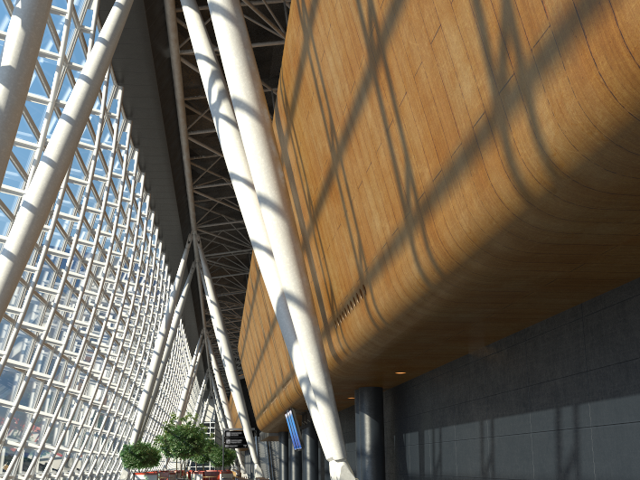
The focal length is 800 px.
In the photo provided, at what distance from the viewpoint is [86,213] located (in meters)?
27.6

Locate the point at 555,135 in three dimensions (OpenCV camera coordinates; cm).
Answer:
(143, -63, 495)

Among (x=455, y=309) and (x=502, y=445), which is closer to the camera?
(x=455, y=309)

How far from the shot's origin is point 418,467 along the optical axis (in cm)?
1510

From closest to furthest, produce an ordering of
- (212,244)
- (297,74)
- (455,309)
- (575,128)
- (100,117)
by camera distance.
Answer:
(575,128) → (455,309) → (297,74) → (100,117) → (212,244)

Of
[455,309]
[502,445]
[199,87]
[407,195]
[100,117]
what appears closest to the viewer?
[407,195]

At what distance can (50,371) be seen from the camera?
91.0 ft

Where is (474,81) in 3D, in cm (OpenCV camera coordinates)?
(111, -113, 590)

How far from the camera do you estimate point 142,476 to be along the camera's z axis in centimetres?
4351

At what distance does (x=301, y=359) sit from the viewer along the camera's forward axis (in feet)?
50.5

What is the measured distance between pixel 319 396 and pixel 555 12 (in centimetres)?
1004

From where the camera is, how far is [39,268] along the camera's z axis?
1990 cm

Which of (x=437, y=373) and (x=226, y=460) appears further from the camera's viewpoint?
(x=226, y=460)

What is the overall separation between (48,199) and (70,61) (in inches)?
272

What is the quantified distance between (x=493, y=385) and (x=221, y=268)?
53990mm

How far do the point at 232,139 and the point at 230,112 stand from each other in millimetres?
735

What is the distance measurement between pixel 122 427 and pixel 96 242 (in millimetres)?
27493

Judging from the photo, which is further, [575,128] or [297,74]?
[297,74]

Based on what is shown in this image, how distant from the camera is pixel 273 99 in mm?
34073

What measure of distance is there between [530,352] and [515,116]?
5.15 metres

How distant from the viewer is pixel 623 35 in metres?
4.08

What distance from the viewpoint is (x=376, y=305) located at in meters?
10.3

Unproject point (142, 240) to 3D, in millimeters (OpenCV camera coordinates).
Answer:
(-8999, 61, 40385)
